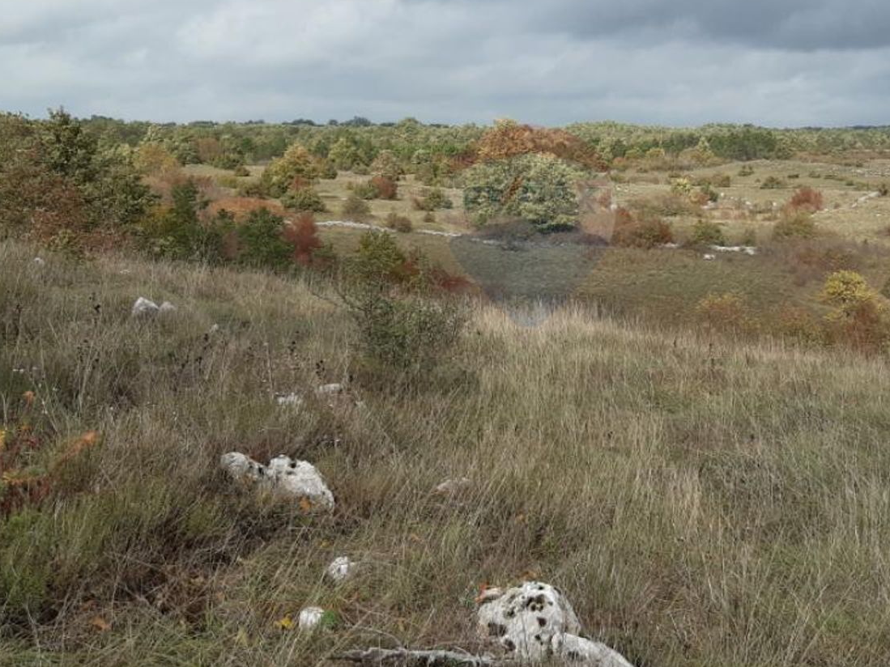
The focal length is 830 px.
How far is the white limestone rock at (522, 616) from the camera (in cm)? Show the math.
Opposite edges: (475, 621), (580, 621)
Real size ≈ 33.3 cm
Size in pixels = 580 − 475 = 105 px
Distance from the camera = focal length × real size ÷ size in pixels = 830 × 33.3 ÷ 105 = 263.2 cm
